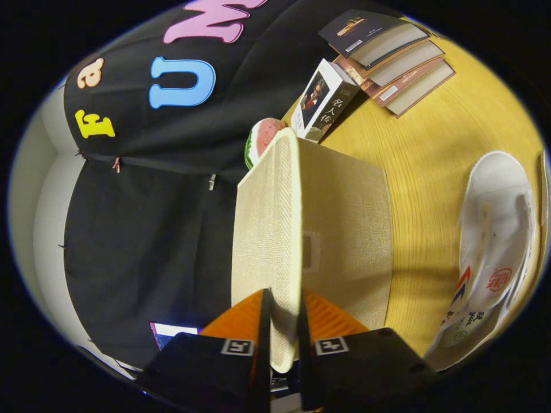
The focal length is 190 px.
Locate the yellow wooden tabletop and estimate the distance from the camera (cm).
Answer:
(429, 149), 16.9 cm

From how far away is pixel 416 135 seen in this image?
18.6 cm

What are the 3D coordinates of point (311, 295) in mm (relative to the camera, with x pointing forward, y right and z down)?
(118, 25, 72)

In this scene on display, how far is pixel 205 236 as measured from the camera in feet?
3.438

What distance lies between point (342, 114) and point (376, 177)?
215mm

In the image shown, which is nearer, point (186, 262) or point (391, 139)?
point (391, 139)

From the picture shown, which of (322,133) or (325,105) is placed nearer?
(325,105)

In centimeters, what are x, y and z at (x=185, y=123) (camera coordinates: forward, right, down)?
(76.1, -44.4, -46.7)

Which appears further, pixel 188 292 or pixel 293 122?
pixel 188 292

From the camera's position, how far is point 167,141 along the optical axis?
87.8cm

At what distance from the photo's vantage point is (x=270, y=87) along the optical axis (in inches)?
22.88

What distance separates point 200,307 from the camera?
877mm

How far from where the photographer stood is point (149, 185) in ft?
3.419

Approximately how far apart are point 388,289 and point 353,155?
26.0 cm

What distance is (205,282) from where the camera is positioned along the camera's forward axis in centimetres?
94.8

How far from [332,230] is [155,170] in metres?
1.307

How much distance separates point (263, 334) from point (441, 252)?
203mm

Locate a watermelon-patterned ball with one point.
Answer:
(262, 137)

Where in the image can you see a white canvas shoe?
(495, 252)

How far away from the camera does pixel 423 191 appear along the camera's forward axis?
7.06 inches
